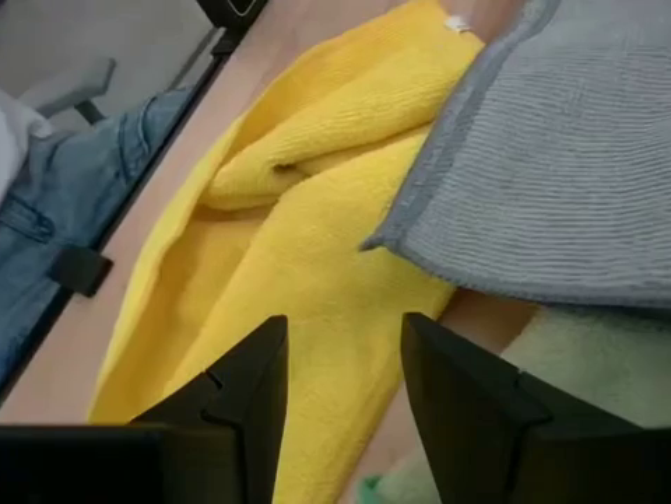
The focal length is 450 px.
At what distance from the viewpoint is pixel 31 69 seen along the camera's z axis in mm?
2845

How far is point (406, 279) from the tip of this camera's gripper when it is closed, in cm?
5.4

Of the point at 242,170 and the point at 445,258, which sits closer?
the point at 445,258

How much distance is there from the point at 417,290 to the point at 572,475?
0.352 ft

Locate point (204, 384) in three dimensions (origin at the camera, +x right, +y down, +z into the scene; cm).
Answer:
(-2.0, 2.0, 6.8)

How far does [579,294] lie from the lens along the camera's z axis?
116 millimetres

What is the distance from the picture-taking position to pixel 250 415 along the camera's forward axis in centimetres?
6.2

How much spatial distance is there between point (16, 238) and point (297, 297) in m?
0.56

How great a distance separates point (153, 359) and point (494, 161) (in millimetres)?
152

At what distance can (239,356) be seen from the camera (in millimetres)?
79

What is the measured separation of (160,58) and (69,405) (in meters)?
2.42

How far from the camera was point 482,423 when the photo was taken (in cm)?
6.9

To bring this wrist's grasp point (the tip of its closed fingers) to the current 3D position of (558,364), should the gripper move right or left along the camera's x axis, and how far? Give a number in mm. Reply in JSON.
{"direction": "right", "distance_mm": 54}

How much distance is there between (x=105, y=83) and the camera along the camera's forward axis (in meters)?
0.77

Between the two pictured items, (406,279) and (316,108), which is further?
(316,108)

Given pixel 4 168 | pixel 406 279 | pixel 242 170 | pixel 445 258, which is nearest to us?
pixel 445 258

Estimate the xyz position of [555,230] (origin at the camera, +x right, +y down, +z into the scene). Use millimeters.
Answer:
(60, -6, 129)

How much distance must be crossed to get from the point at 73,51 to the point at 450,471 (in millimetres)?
3414

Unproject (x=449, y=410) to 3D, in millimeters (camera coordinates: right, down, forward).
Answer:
(20, 28, 80)

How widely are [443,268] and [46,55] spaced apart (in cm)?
361.9

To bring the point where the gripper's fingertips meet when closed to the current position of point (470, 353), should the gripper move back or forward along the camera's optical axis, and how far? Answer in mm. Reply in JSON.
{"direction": "back", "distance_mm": 25}

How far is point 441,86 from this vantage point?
0.591 ft

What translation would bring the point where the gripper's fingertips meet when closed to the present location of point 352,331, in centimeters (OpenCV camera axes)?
(0.4, 0.9, 5.4)

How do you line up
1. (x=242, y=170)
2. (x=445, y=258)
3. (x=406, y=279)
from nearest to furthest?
(x=445, y=258) < (x=406, y=279) < (x=242, y=170)

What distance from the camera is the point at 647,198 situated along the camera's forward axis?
0.12 m

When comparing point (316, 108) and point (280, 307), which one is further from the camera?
point (316, 108)

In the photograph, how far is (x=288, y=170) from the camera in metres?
0.18
